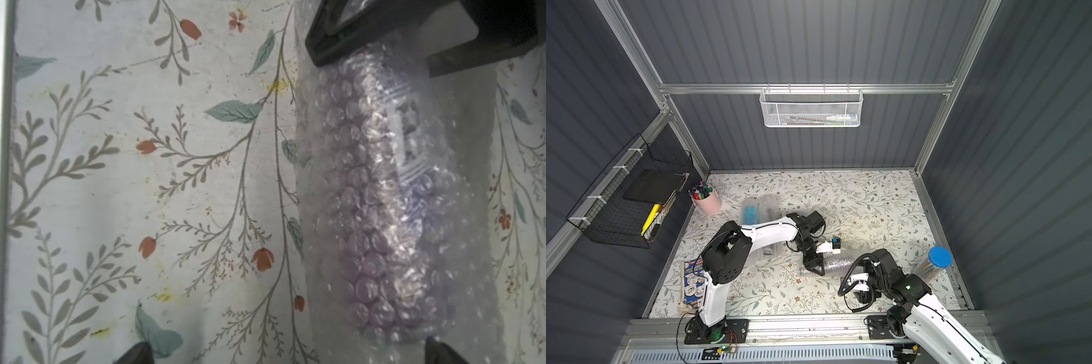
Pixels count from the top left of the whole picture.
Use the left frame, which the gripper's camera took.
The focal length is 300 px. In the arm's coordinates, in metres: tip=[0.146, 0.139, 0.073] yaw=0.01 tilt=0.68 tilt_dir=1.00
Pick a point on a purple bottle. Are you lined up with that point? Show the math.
Purple bottle: pixel (380, 213)
Where the gripper would land, going straight down: (244, 306)
Gap right in the picture ~ 0.039 m
Gap up in the picture ~ 0.044 m
Picture right, in the arm's axes = (cos(yaw), sin(yaw)) = (cos(0.01), sin(0.01)) = (1.000, 0.010)
Picture up, in the arm's axes = (-sin(yaw), cos(yaw)) = (-0.010, 1.000)
Move = gap right * picture right + gap up * picture up = 0.039 * (1.000, 0.010) + 0.044 * (-0.010, 1.000) = (0.039, 0.044) m
New position = tip + move = (0.146, 0.139) + (0.039, 0.044) = (0.185, 0.183) m
Distance to move = sqrt(0.039**2 + 0.044**2) = 0.059 m
Lined up (within 0.02 m)? 0.059 >= 0.02, so no
